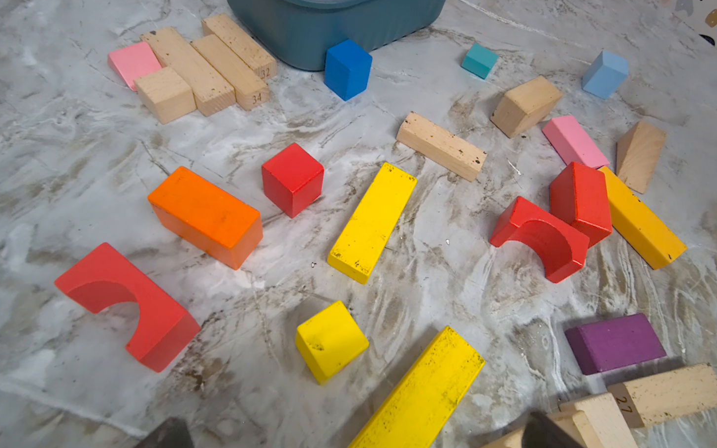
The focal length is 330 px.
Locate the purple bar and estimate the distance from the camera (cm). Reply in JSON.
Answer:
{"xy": [615, 344], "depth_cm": 21.2}

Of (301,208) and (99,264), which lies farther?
(301,208)

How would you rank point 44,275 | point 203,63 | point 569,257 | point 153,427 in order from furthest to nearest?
point 203,63
point 569,257
point 44,275
point 153,427

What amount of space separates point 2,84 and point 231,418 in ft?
0.898

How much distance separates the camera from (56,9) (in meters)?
0.287

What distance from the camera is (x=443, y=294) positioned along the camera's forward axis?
22.1cm

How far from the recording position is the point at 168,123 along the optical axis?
0.251 meters

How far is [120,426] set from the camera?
6.05 inches

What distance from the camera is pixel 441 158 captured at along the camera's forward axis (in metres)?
0.275

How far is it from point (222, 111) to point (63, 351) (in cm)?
18.2

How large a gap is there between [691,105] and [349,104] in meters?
0.434

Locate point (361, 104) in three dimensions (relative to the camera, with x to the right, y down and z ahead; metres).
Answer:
(0.003, -0.099, 0.302)

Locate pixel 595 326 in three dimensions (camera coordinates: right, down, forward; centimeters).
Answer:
(15.6, 6.4, 21.6)

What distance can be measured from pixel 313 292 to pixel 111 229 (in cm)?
12.8

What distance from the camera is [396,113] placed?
304mm

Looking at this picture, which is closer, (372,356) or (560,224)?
(372,356)

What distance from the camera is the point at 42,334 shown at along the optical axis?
0.548 feet

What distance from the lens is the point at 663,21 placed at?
0.527 meters
